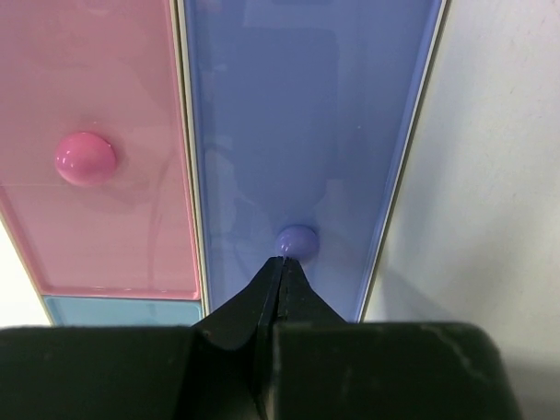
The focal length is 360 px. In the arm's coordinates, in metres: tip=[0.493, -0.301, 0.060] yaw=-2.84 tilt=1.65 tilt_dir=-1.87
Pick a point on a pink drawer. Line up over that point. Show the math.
Pink drawer: pixel (93, 222)
Spot straight below the gripper: (281, 266)
Gap right in the image ≈ 0.005 m (measured parallel to the ground, though from here the point appears left of the landing spot)
Gap up in the image ≈ 0.011 m
Image right, in the arm's axes = (cos(yaw), sin(yaw)) = (cos(-2.84), sin(-2.84)) = (-0.955, -0.297)
Image up, in the arm's axes = (-sin(yaw), cos(yaw)) = (0.297, -0.955)
Move = gap right × image right + gap up × image up = 0.005 × (-0.955, -0.297) + 0.011 × (0.297, -0.955) = (-0.002, -0.012) m
New position = tip + move = (0.493, -0.301) + (-0.002, -0.012) = (0.491, -0.313) m
Length of the move = √((-0.002)² + (-0.012)²) = 0.012 m
Lined up to begin with (within 0.02 m)? 0.012 < 0.02, so yes
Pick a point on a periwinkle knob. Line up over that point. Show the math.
Periwinkle knob: pixel (297, 241)
Spot straight below the gripper: (281, 266)
Gap right in the image ≈ 0.007 m
Gap up in the image ≈ 0.010 m
Image right, in the arm's axes = (cos(yaw), sin(yaw)) = (cos(-2.84), sin(-2.84)) = (-0.955, -0.297)
Image up, in the arm's axes = (-sin(yaw), cos(yaw)) = (0.297, -0.955)
Move = gap right × image right + gap up × image up = 0.007 × (-0.955, -0.297) + 0.010 × (0.297, -0.955) = (-0.004, -0.012) m
New position = tip + move = (0.493, -0.301) + (-0.004, -0.012) = (0.489, -0.313) m
Length of the move = √((-0.004)² + (-0.012)²) = 0.013 m
Lined up to begin with (within 0.02 m)? 0.013 < 0.02, so yes
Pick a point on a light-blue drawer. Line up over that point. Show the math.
Light-blue drawer: pixel (121, 310)
Spot straight below the gripper: (281, 266)
Gap right in the image ≈ -0.050 m
Gap up in the image ≈ 0.031 m (measured parallel to the ground, though from here the point appears below the landing spot)
Image right, in the arm's axes = (cos(yaw), sin(yaw)) = (cos(-2.84), sin(-2.84)) = (-0.955, -0.297)
Image up, in the arm's axes = (-sin(yaw), cos(yaw)) = (0.297, -0.955)
Move = gap right × image right + gap up × image up = -0.050 × (-0.955, -0.297) + 0.031 × (0.297, -0.955) = (0.057, -0.015) m
New position = tip + move = (0.493, -0.301) + (0.057, -0.015) = (0.550, -0.316) m
Length of the move = √(0.057² + (-0.015)²) = 0.059 m
Lined up to begin with (within 0.02 m)? 0.059 ≥ 0.02, so no
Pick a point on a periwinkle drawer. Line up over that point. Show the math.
Periwinkle drawer: pixel (309, 110)
Spot straight below the gripper: (281, 266)
Gap right in the image ≈ 0.061 m
Gap up in the image ≈ -0.004 m
Image right, in the arm's axes = (cos(yaw), sin(yaw)) = (cos(-2.84), sin(-2.84)) = (-0.955, -0.297)
Image up, in the arm's axes = (-sin(yaw), cos(yaw)) = (0.297, -0.955)
Move = gap right × image right + gap up × image up = 0.061 × (-0.955, -0.297) + (-0.004) × (0.297, -0.955) = (-0.059, -0.014) m
New position = tip + move = (0.493, -0.301) + (-0.059, -0.014) = (0.434, -0.315) m
Length of the move = √((-0.059)² + (-0.014)²) = 0.061 m
Lined up to begin with (within 0.02 m)? 0.061 ≥ 0.02, so no
